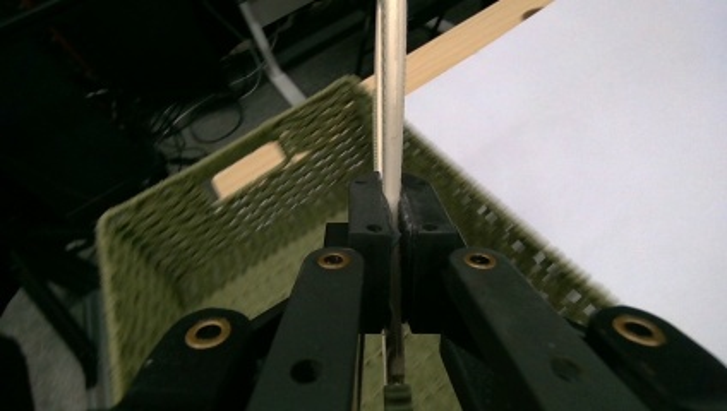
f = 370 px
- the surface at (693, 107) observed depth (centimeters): 39
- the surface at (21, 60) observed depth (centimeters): 102
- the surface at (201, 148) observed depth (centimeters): 156
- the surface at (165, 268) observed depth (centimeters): 37
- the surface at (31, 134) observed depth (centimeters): 109
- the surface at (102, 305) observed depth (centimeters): 121
